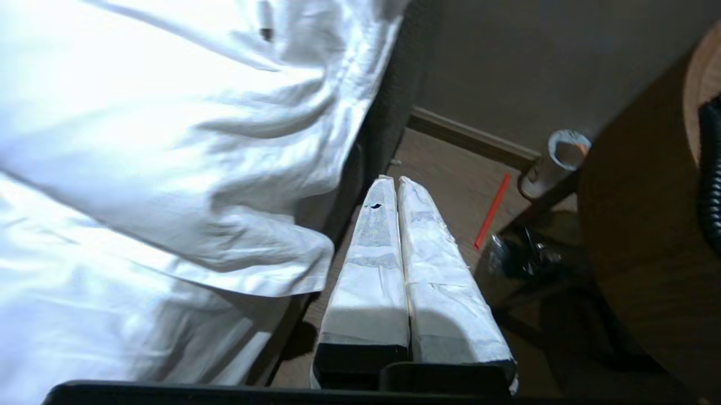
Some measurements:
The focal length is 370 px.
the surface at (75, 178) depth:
230 millimeters
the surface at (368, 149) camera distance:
663 millimeters
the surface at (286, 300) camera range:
469 millimeters
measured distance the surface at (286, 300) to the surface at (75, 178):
288 millimeters
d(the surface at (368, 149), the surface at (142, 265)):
462 millimeters
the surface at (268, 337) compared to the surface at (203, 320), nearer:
The surface at (203, 320)
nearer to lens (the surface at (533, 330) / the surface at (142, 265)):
The surface at (142, 265)
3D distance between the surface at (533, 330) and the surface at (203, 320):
755 millimeters
